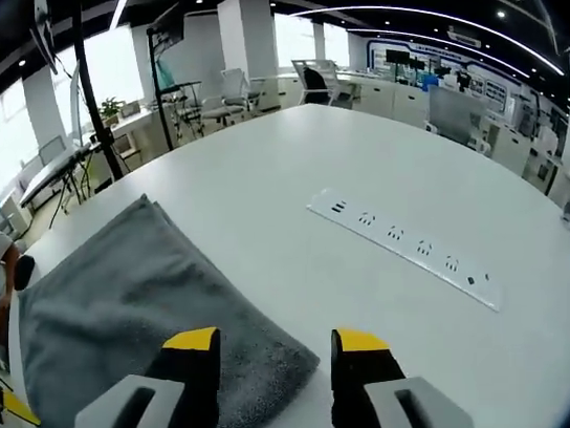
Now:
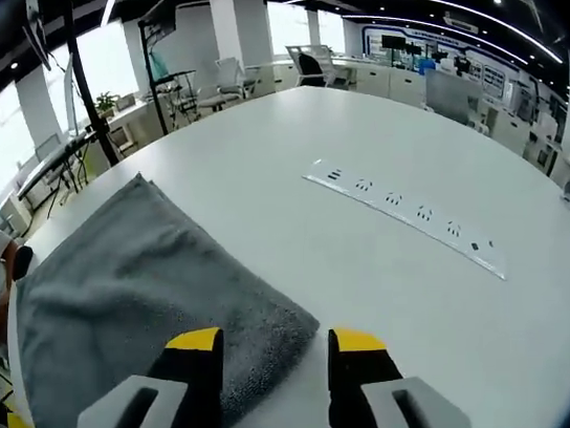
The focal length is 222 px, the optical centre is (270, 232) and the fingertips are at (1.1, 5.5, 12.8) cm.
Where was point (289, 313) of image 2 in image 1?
[293, 352]
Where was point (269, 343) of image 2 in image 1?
[274, 377]
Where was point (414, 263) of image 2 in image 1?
[411, 300]
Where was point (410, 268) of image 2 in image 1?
[407, 304]
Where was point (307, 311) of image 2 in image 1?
[309, 349]
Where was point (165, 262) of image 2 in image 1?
[171, 291]
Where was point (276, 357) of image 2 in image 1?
[280, 389]
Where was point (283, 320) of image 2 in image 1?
[287, 358]
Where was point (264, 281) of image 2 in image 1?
[270, 320]
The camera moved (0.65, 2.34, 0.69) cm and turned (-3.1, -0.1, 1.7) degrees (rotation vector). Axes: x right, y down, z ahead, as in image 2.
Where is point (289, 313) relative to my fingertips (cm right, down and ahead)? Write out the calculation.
Match in image 1: (293, 352)
Lens distortion: too large to triangulate
Depth by eye ≈ 15.3 cm
Right of the camera ≈ 1.4 cm
Down from the camera ≈ 5.9 cm
From the fingertips = (right, down, depth) - fingertips = (1.4, 5.9, 15.3) - (1.1, 5.5, 12.8) = (0.3, 0.4, 2.5) cm
Would the fingertips close on that exact spot? no
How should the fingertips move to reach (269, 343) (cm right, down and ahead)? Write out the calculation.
Match in image 1: (274, 377)
Lens distortion: too large to triangulate
Depth by eye ≈ 14.0 cm
Right of the camera ≈ 0.0 cm
Down from the camera ≈ 7.7 cm
From the fingertips = (right, down, depth) - fingertips = (0.0, 7.7, 14.0) - (1.1, 5.5, 12.8) = (-1.1, 2.2, 1.2) cm
Would the fingertips close on that exact spot? no
